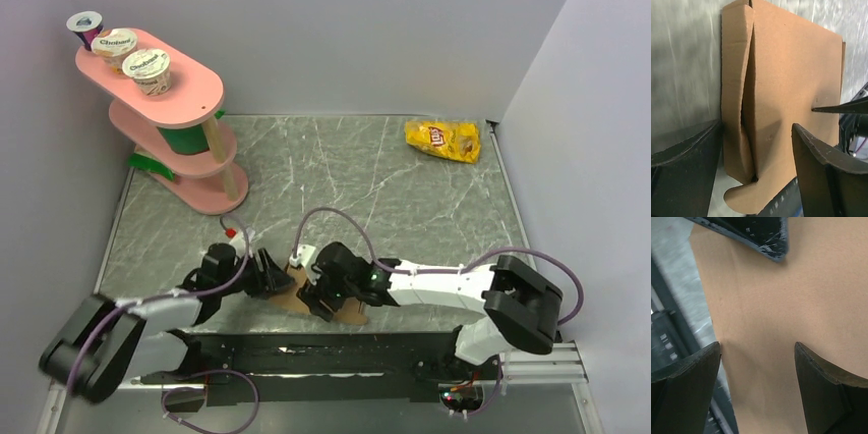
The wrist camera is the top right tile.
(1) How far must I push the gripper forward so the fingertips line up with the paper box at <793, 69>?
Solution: About 53 millimeters.
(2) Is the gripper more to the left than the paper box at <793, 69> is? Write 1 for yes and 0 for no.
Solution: 1
